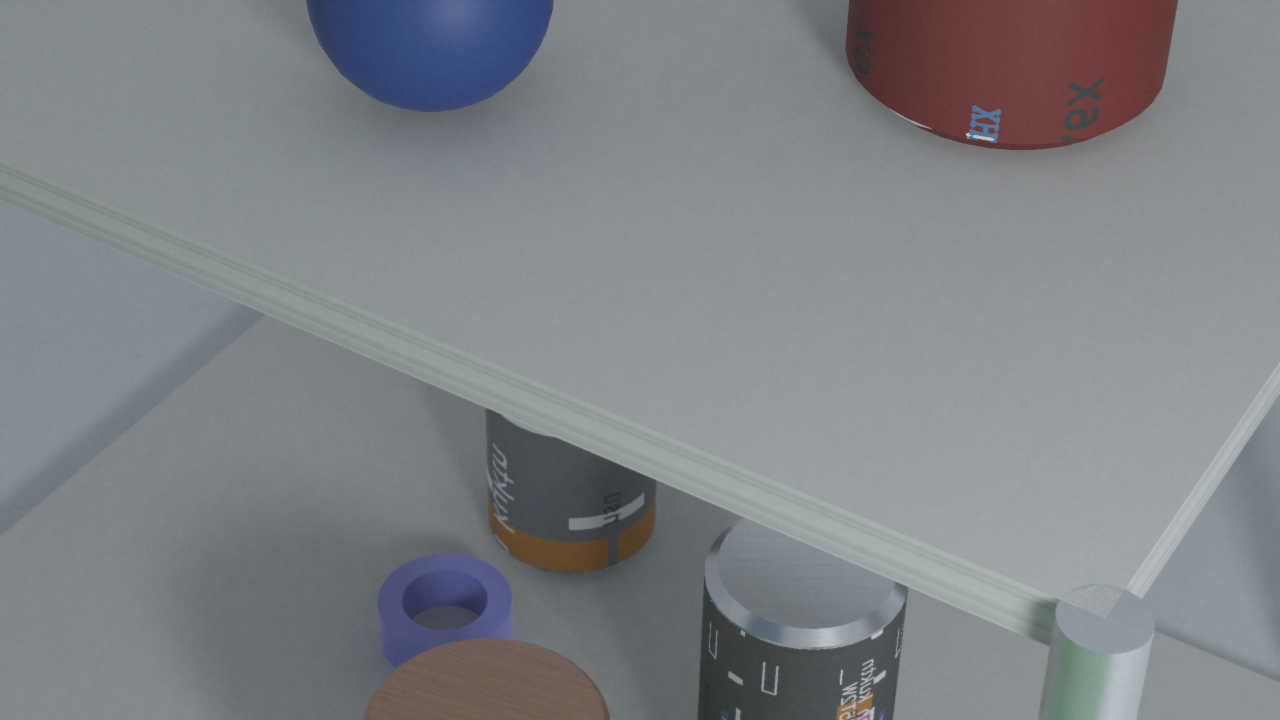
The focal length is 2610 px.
Quick one: pixel (691, 709) or pixel (779, 681), which is farther out from the camera?
pixel (691, 709)
Quick one: pixel (542, 617) or pixel (726, 577), which is farther out from the camera?
pixel (542, 617)
Quick one: pixel (1205, 44) or pixel (604, 467), which is farther out from the camera?
pixel (604, 467)
What is the distance between pixel (1205, 44) and pixel (542, 617), measured point to point in centimetres?
36.8
Need depth of pixel (267, 693) from the camera. (Unit: centimetres)
96.0
I'd like to know the distance between pixel (267, 693) and pixel (726, 577). (Unit: centimetres)
21.3
In the actual world, pixel (779, 681) is how far from pixel (691, 709) in centimetres?
13.2
